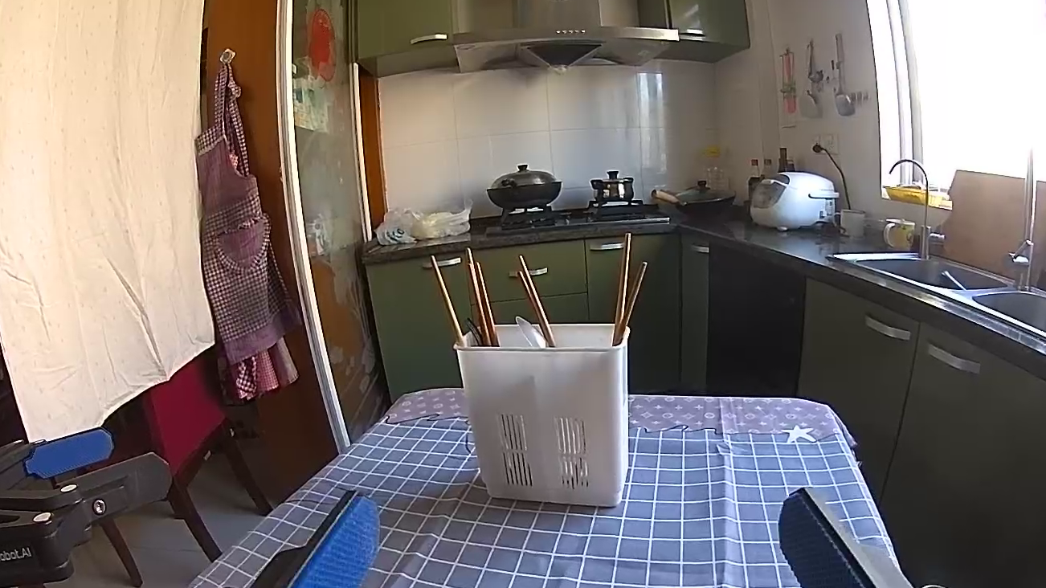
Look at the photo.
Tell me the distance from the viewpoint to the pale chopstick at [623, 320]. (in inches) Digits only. 16.9
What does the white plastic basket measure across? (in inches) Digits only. 5.6
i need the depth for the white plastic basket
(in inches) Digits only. 16.3
